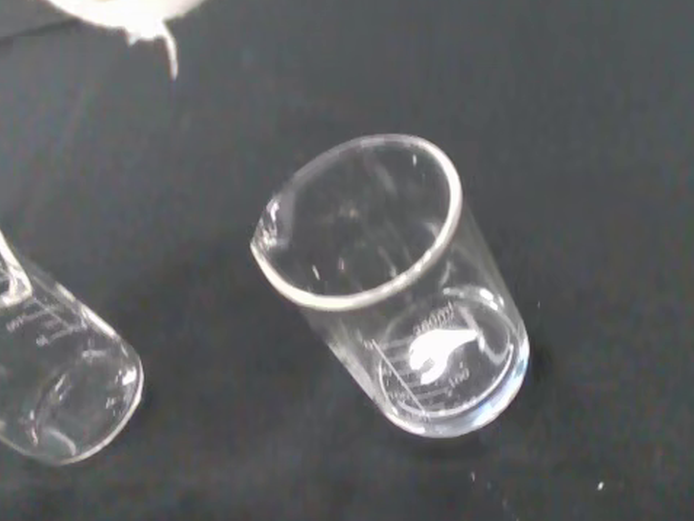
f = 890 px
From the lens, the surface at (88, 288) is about 45.8 centimetres away.
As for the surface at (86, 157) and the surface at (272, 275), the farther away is the surface at (86, 157).
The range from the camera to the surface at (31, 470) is 39.8 centimetres.
